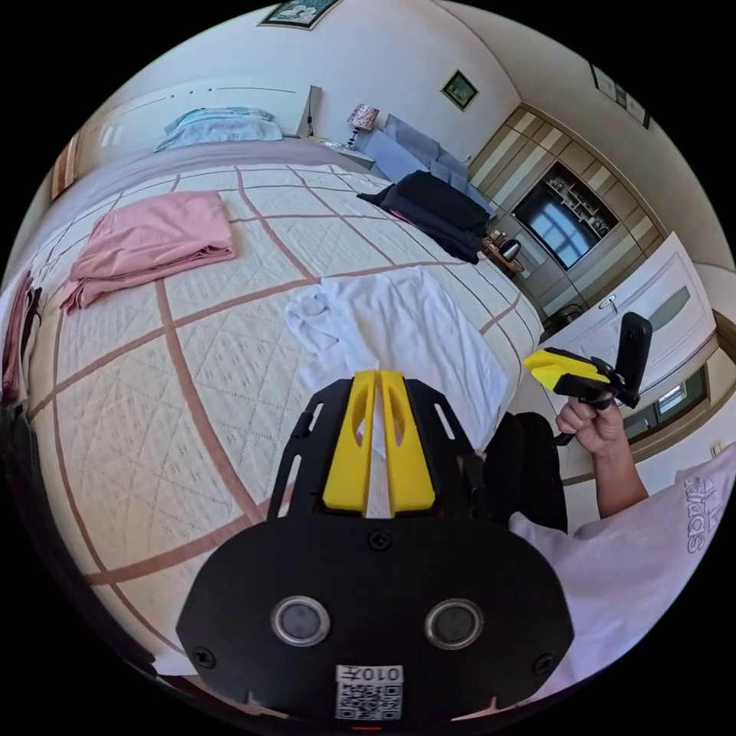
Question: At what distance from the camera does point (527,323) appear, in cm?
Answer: It's roughly 57.1 cm from the lens.

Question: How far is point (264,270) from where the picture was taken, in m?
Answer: About 0.248 m from the camera.

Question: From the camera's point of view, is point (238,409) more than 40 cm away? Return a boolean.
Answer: false

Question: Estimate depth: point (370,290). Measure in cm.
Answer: Point (370,290) sits about 28.8 cm away.

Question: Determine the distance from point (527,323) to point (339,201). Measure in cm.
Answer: Roughly 66.9 cm in a straight line.

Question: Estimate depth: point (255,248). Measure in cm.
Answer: It's roughly 26.1 cm from the lens.

